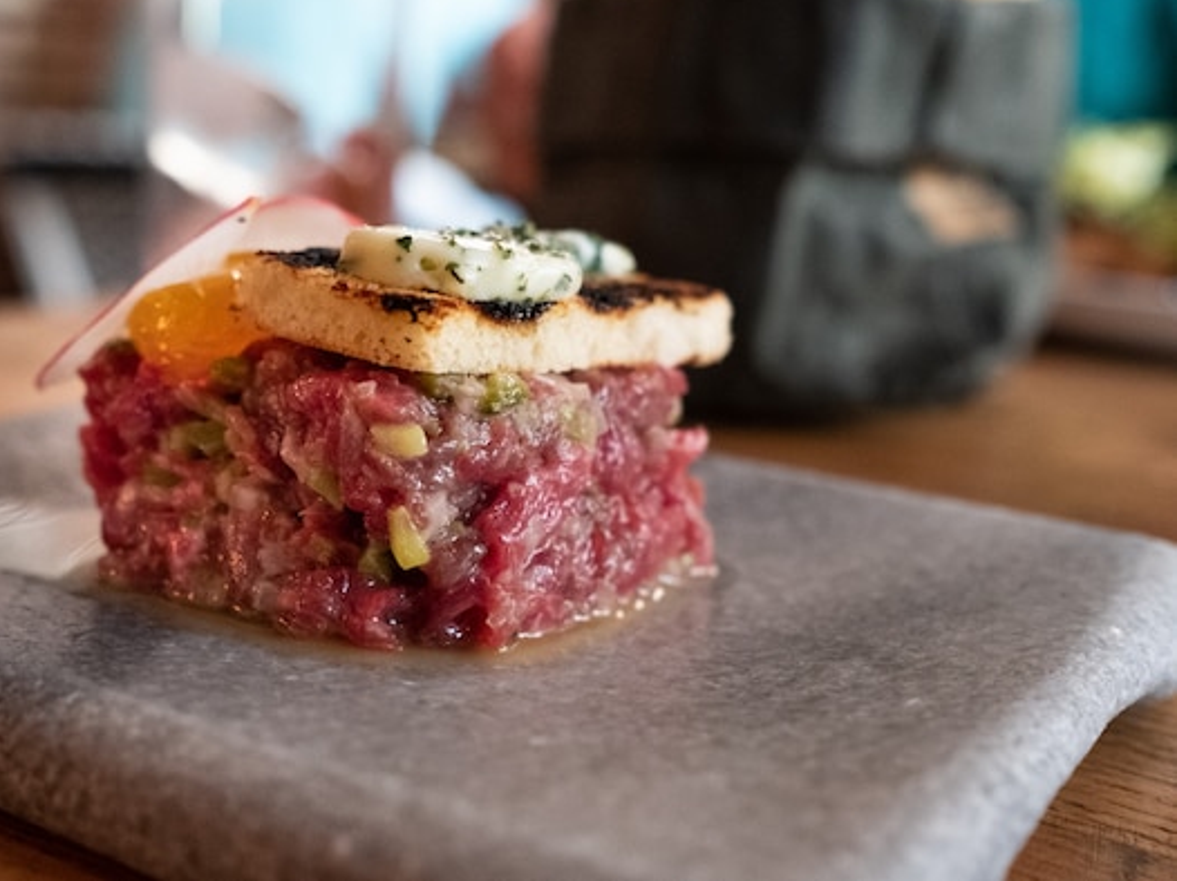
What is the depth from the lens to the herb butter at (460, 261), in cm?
17.8
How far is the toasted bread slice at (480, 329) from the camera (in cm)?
17.9
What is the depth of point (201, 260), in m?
0.206
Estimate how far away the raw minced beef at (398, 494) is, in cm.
18.6
